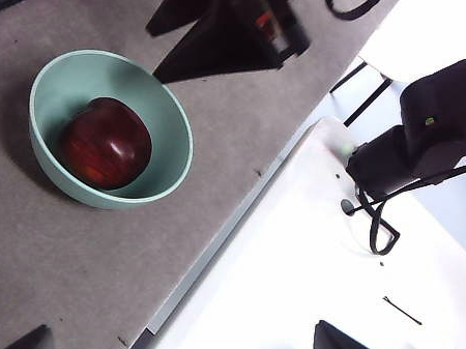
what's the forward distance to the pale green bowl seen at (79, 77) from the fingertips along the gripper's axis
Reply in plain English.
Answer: Moving straight along its axis, the tool tip reaches the level of the pale green bowl seen at (79, 77) after 0.265 metres.
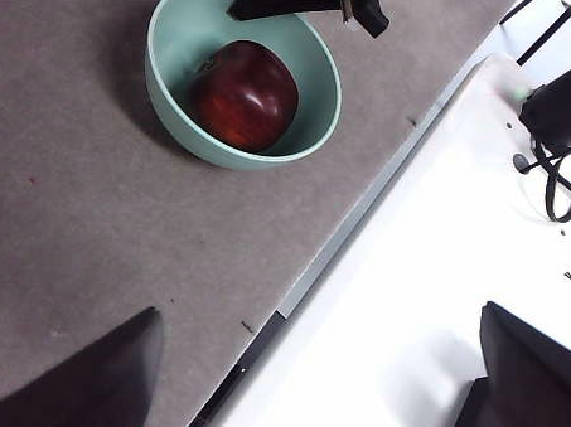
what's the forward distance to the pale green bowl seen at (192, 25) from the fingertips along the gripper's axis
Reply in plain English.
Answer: Moving straight along its axis, the tool tip reaches the level of the pale green bowl seen at (192, 25) after 0.261 metres.
